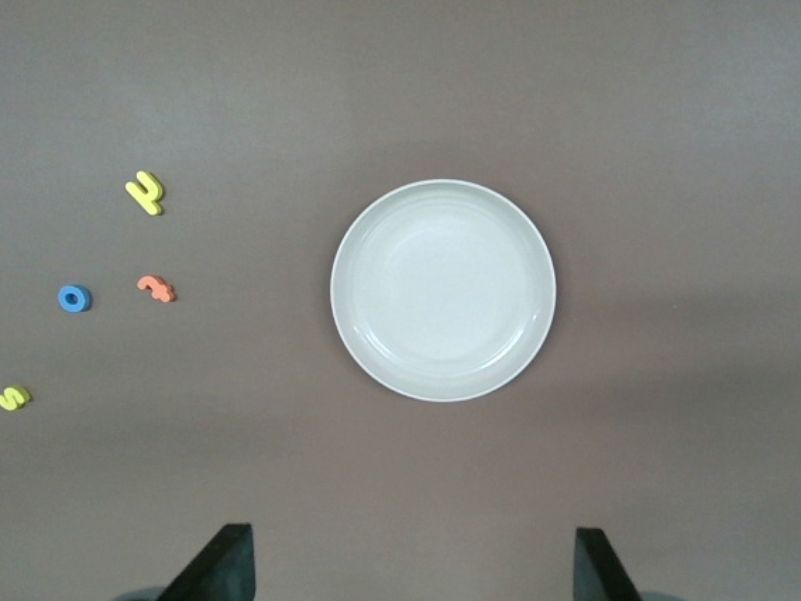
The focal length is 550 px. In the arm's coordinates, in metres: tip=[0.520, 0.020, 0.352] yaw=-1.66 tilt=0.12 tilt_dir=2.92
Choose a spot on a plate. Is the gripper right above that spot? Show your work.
Plate: at (443, 288)
Going straight down, the gripper lands at: (445, 316)
Error right in the picture ≈ -0.001 m
Error up in the picture ≈ 0.026 m
Picture right, in the arm's axes = (cos(yaw), sin(yaw)) = (cos(-1.66), sin(-1.66)) = (-0.089, -0.996)
Picture up, in the arm's axes = (-sin(yaw), cos(yaw)) = (0.996, -0.089)
Move = error right * picture right + error up * picture up = -0.001 * (-0.089, -0.996) + 0.026 * (0.996, -0.089) = (0.026, -0.001) m
Target = tip + move = (0.520, 0.020) + (0.026, -0.001) = (0.546, 0.019) m
Length of the move = sqrt(0.026^2 + (-0.001)^2) = 0.026 m
Lined up (within 0.02 m)? 0.026 >= 0.02, so no
